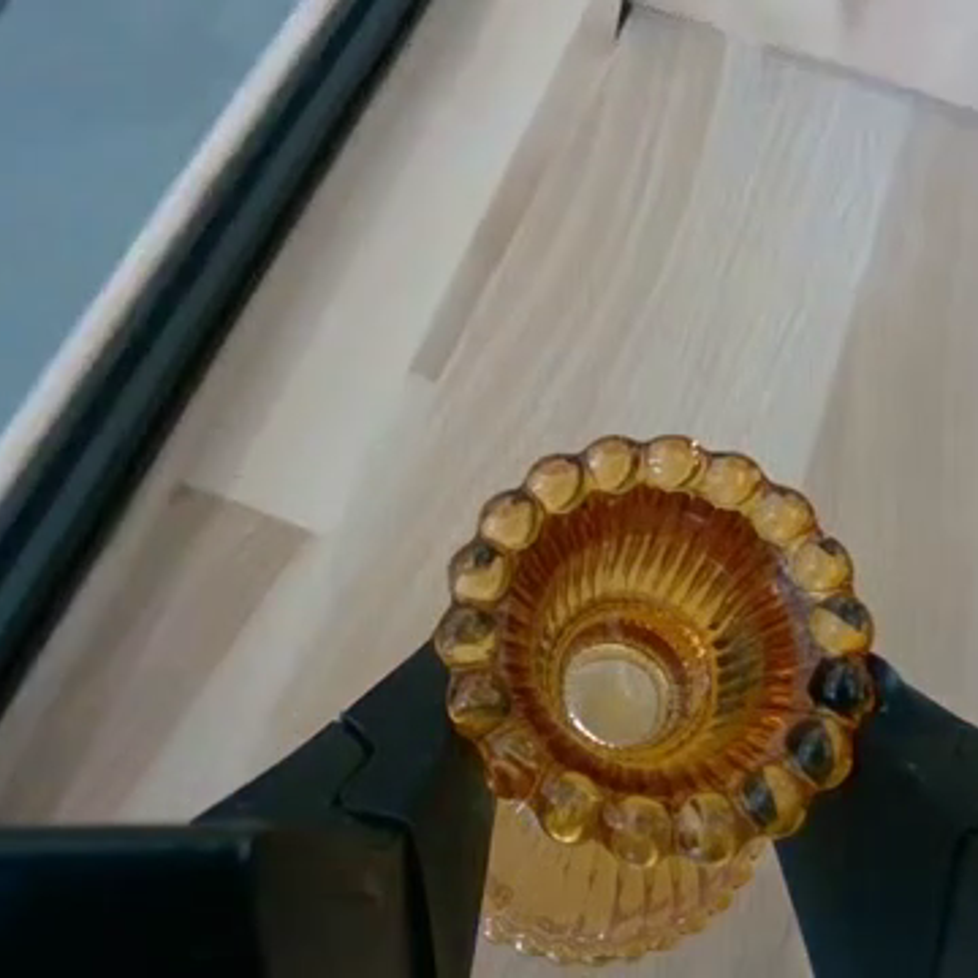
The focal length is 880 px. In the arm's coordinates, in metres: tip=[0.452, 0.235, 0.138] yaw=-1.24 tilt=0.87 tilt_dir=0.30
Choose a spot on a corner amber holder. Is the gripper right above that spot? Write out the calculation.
Corner amber holder: pixel (656, 628)
Spot straight below the gripper: (626, 651)
Error right in the picture: about 0.001 m
Error up in the picture: about -0.003 m
Picture right, in the arm's axes = (cos(yaw), sin(yaw)) = (cos(-1.24), sin(-1.24)) = (0.325, -0.946)
Picture up, in the arm's axes = (-sin(yaw), cos(yaw)) = (0.946, 0.325)
Move = error right * picture right + error up * picture up = 0.001 * (0.325, -0.946) + (-0.003) * (0.946, 0.325) = (-0.003, -0.002) m
Target = tip + move = (0.452, 0.235) + (-0.003, -0.002) = (0.449, 0.233) m
Distance to move = sqrt((-0.003)^2 + (-0.002)^2) = 0.004 m
Lined up (within 0.02 m)? 0.004 < 0.02, so yes
